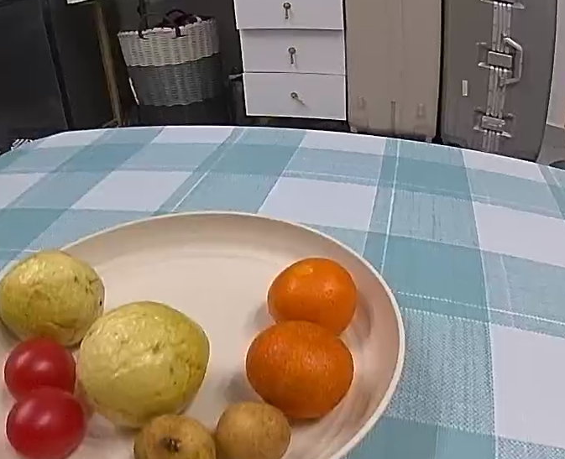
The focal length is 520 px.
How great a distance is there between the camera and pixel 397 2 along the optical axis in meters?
1.649

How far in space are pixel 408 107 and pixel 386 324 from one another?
5.618 ft

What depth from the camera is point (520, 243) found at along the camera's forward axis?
0.360 metres

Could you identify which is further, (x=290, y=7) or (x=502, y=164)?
(x=290, y=7)

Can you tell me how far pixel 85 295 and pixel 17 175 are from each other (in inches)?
14.19

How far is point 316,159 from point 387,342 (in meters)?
0.287

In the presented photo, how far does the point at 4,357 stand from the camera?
0.769 ft

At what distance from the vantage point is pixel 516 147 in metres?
1.690

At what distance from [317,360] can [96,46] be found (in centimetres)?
227.9

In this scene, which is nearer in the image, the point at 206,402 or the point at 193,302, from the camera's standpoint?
the point at 206,402

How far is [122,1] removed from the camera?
205.3 cm

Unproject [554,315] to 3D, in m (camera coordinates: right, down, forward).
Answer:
(0.171, 0.042, 0.288)

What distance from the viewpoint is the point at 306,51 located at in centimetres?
182.4

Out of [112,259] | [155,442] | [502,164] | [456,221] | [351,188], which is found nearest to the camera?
[155,442]

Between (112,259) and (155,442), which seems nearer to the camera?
(155,442)

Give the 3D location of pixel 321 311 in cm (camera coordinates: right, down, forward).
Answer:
(1.8, 3.9, 24.2)

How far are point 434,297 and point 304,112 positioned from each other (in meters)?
1.714

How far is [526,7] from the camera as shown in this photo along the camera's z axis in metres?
1.443

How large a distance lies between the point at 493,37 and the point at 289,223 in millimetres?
1559

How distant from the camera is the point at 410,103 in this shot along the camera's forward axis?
1.816m

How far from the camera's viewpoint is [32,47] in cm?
194.6

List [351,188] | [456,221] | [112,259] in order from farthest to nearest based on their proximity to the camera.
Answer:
1. [351,188]
2. [456,221]
3. [112,259]

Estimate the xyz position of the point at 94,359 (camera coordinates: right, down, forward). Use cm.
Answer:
(-7.3, 4.9, 18.5)
